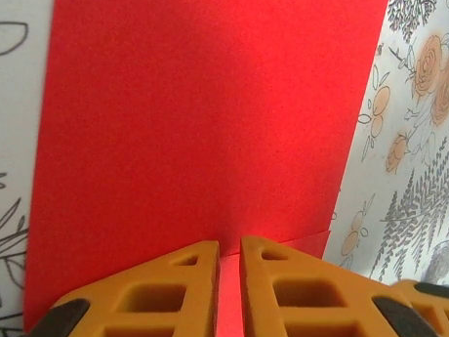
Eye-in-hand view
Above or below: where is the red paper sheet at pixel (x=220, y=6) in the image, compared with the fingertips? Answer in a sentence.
In the image, the red paper sheet at pixel (x=220, y=6) is above the fingertips.
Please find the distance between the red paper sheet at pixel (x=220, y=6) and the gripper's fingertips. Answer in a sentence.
The Euclidean distance from the gripper fingertips to the red paper sheet at pixel (x=220, y=6) is 2.3 in.
